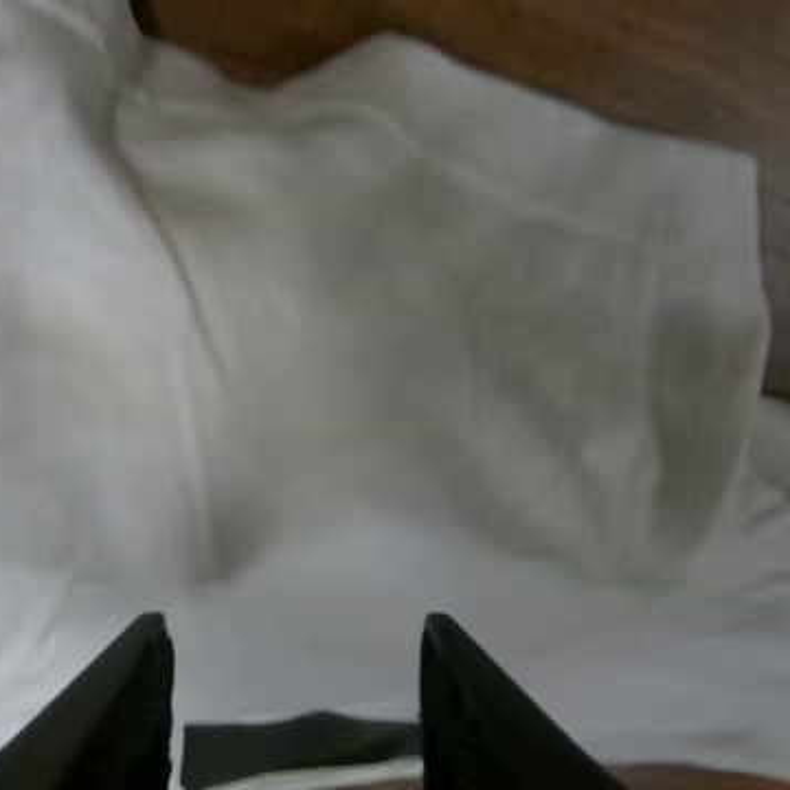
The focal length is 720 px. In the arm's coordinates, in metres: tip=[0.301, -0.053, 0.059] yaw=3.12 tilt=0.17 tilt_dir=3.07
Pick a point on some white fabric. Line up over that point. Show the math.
White fabric: pixel (284, 360)
Going straight down, the gripper lands at: (246, 416)
Gap right in the image ≈ 0.008 m
Gap up in the image ≈ 0.014 m
Image right, in the arm's axes = (cos(yaw), sin(yaw)) = (cos(3.12), sin(3.12)) = (-1.000, 0.022)
Image up, in the arm's axes = (-sin(yaw), cos(yaw)) = (-0.022, -1.000)
Move = gap right * image right + gap up * image up = 0.008 * (-1.000, 0.022) + 0.014 * (-0.022, -1.000) = (-0.008, -0.014) m
Goal = tip + move = (0.301, -0.053) + (-0.008, -0.014) = (0.293, -0.067) m
Length of the move = sqrt((-0.008)^2 + (-0.014)^2) = 0.016 m
Already lined up (within 0.02 m)? 0.016 < 0.02, so yes
